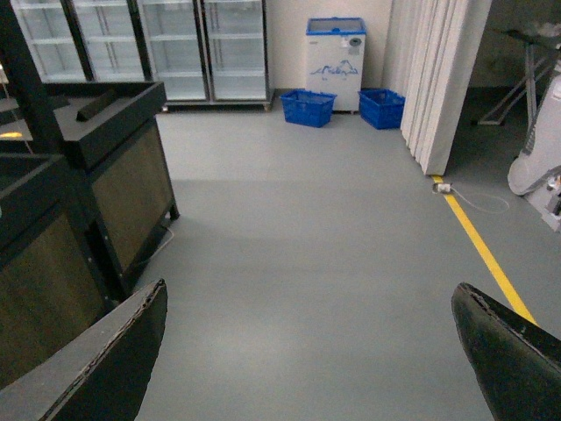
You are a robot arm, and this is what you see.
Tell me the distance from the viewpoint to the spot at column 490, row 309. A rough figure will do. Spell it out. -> Three inches
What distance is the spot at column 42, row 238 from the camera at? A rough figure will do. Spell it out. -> Thirty-five inches
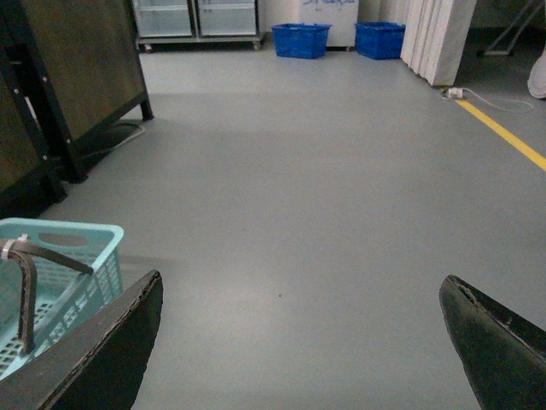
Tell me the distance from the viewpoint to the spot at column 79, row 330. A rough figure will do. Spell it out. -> Three inches
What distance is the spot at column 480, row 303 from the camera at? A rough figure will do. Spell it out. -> Three inches
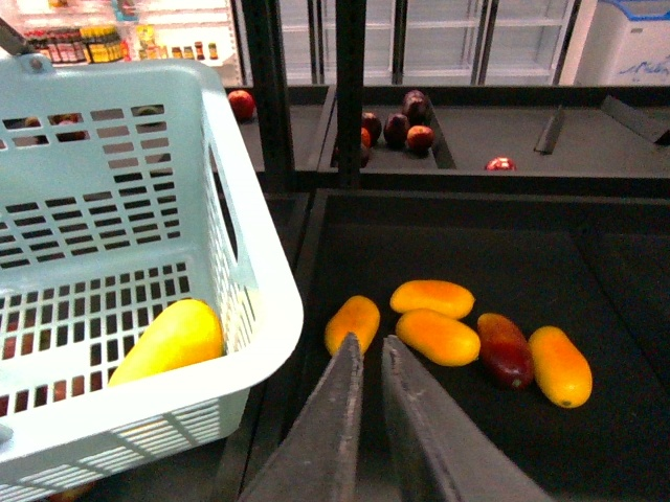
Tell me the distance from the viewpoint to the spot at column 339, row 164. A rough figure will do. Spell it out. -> Thirty-four inches
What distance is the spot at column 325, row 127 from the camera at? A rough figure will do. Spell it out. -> Forty-eight inches
